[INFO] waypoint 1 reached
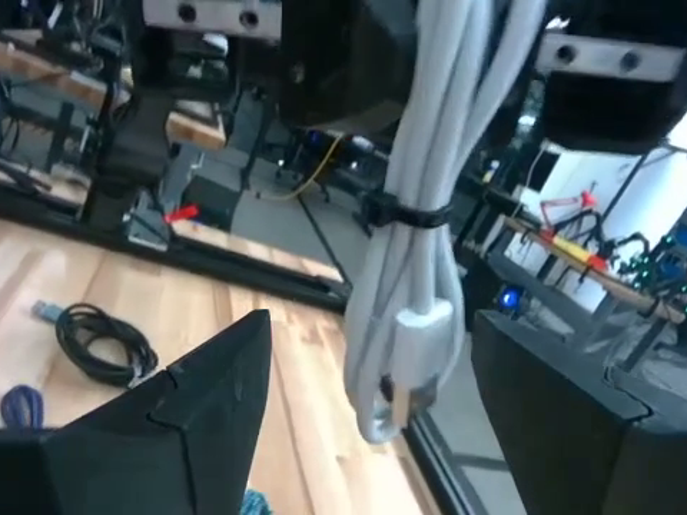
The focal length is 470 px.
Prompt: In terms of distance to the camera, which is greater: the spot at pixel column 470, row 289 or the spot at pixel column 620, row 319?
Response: the spot at pixel column 470, row 289

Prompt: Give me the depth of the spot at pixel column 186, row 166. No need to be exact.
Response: 163 centimetres

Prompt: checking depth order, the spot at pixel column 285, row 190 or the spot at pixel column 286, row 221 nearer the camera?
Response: the spot at pixel column 286, row 221

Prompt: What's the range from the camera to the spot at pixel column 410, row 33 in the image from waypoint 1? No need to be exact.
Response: 9 centimetres

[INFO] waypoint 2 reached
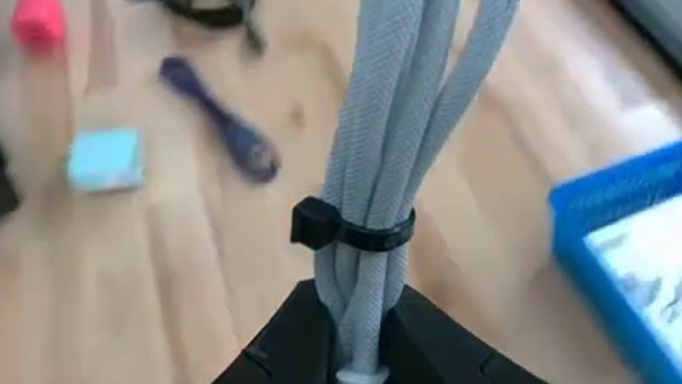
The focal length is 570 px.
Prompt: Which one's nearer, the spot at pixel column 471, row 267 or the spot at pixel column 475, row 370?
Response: the spot at pixel column 475, row 370

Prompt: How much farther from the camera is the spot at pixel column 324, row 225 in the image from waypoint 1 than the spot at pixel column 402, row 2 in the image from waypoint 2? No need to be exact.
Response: 417 centimetres

